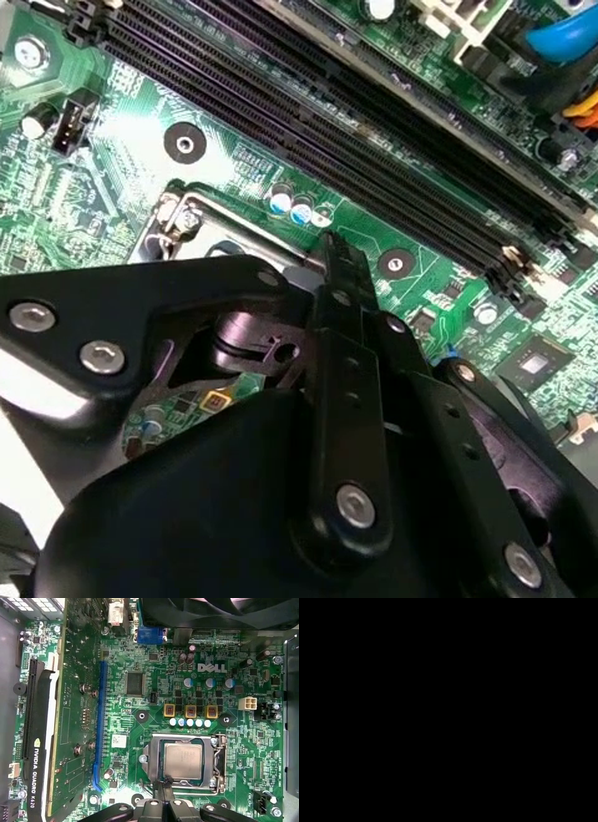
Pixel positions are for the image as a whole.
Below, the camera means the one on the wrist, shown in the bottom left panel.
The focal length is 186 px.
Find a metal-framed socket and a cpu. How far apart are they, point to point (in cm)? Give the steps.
Metal-framed socket: at (215, 761), depth ~ 16.0 cm
Cpu: at (183, 759), depth ~ 15.8 cm
Offset in the image plane ~ 2.9 cm
Depth offset = 16.0 - 15.8 = 0.2 cm
Straight-line distance = sqrt(offset in the image plane**2 + depth offset**2) = sqrt(2.9**2 + 0.2**2) = 2.9 cm
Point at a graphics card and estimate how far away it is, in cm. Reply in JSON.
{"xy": [35, 738], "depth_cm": 9.9}
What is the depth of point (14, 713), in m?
0.172
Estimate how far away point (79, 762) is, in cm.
12.4
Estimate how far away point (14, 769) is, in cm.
16.4
